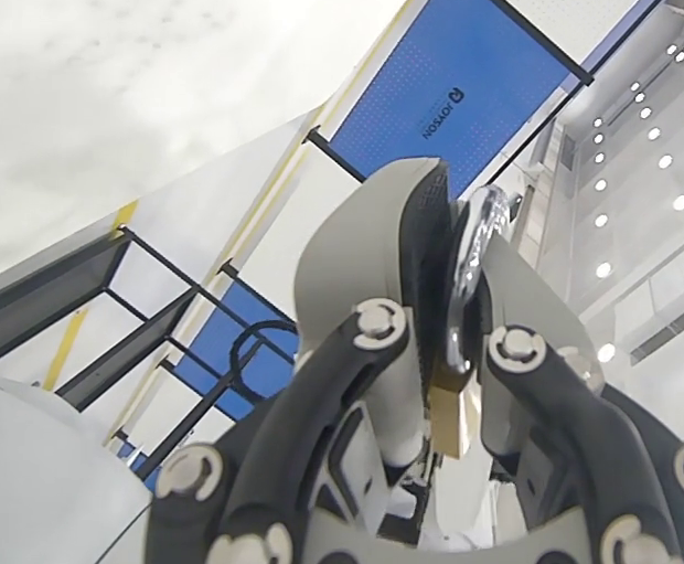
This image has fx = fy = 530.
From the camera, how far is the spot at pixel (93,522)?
It's 0.52 m away.
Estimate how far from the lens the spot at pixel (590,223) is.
About 11.00 m.
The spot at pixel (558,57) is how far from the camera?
Estimated at 2.81 m.
